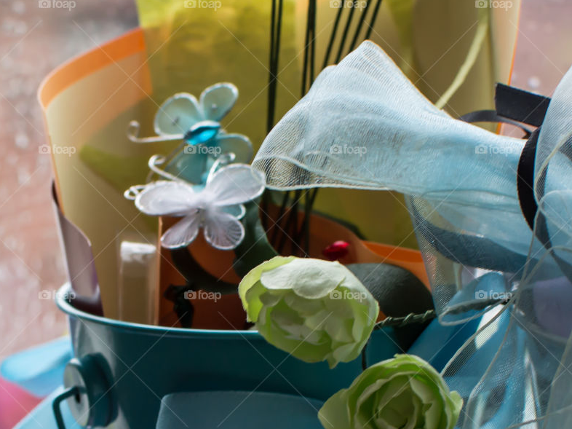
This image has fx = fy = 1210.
As far as I can tell, the sheet of craft paper at (102,148) is 393 mm from the camera.
